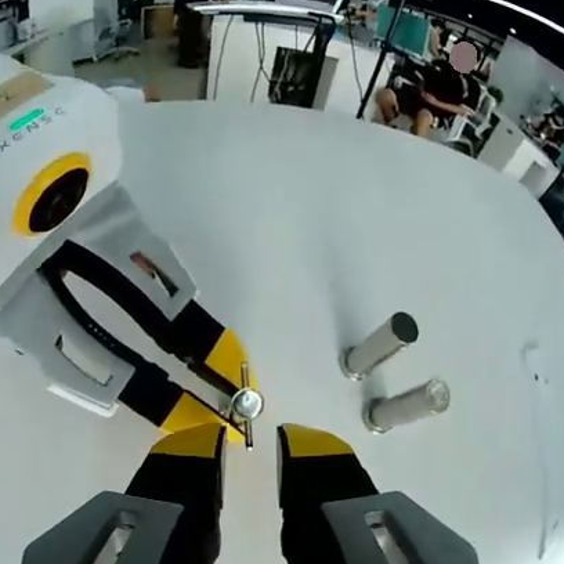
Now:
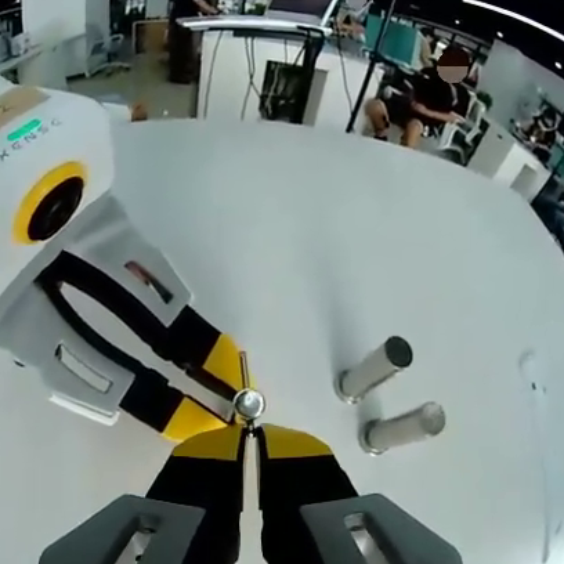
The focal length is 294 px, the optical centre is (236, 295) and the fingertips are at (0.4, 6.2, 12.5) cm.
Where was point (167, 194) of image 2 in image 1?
[177, 175]
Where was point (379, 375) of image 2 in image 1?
[385, 351]
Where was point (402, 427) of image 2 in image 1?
[407, 405]
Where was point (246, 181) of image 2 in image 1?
[255, 163]
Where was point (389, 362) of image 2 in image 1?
[395, 337]
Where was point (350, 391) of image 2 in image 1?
[355, 368]
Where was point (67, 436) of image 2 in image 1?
[67, 426]
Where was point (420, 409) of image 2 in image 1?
[424, 386]
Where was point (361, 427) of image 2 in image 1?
[365, 405]
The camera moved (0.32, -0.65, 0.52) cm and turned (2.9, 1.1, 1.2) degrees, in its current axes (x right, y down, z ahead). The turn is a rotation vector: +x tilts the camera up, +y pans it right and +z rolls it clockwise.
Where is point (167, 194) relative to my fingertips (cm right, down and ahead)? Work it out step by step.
In image 1: (177, 175)
Lens distortion: small
With the camera's turn undone = (177, 175) rotated by (-2.9, -1.1, -1.2) degrees = (170, 193)
Parallax in x = 170 - 167 = 3 px, too small to triangulate
Estimated depth ≈ 28.2 cm
Right of the camera ≈ -7.0 cm
Down from the camera ≈ -10.4 cm
Offset = (right, down, depth) - fingertips = (-7.0, -10.4, 28.2) - (0.4, 6.2, 12.5) = (-7.4, -16.6, 15.7) cm
Is that point where the fingertips would close? no
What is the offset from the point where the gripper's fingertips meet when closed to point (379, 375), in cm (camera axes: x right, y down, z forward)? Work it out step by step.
In image 1: (385, 351)
Lens distortion: too large to triangulate
Estimated depth ≈ 14.6 cm
Right of the camera ≈ 8.0 cm
Down from the camera ≈ 4.5 cm
Offset = (right, down, depth) - fingertips = (8.0, 4.5, 14.6) - (0.4, 6.2, 12.5) = (7.6, -1.7, 2.1) cm
Is that point where the fingertips would close? no
